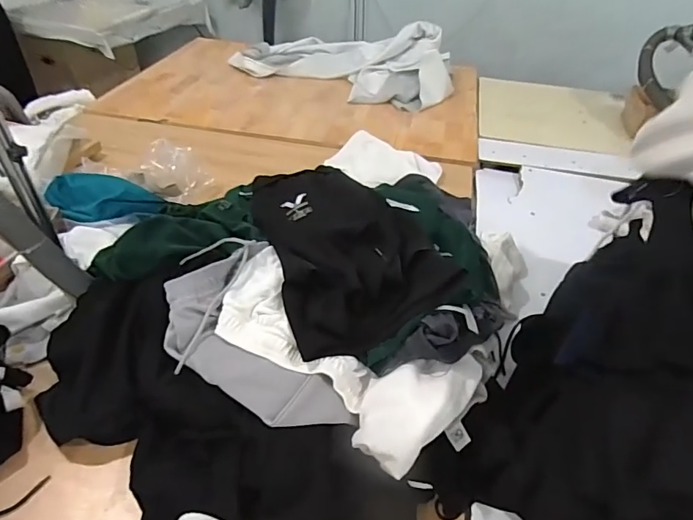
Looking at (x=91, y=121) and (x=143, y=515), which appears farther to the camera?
(x=91, y=121)

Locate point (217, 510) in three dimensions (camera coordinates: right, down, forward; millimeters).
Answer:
(-147, 286, 512)

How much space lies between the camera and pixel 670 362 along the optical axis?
1.538ft

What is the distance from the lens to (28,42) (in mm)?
2197

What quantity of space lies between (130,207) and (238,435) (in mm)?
569

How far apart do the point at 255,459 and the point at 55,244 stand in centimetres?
43.0

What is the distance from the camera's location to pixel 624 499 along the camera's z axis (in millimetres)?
453

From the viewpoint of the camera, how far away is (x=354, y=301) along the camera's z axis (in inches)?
23.43

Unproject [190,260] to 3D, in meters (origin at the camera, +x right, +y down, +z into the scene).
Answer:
(-0.236, 0.001, 0.680)

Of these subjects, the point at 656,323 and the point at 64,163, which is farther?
the point at 64,163

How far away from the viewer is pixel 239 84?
161.8 cm

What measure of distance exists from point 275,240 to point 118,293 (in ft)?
0.80

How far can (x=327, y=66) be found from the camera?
168.4 cm

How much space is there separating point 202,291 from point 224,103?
1.04 metres

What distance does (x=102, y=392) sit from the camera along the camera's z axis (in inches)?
24.18

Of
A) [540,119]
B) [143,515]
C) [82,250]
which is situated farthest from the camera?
[540,119]

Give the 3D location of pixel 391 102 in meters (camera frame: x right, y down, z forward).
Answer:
(0.148, -0.517, 1.474)

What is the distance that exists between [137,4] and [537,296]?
2.57 meters

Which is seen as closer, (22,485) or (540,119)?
(22,485)

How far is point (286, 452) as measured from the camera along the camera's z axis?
518 millimetres

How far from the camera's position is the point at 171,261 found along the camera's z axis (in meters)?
0.67

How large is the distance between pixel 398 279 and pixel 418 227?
5.93 inches

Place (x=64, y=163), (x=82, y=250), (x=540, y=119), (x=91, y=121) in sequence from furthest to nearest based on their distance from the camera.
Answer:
(x=540, y=119), (x=91, y=121), (x=64, y=163), (x=82, y=250)
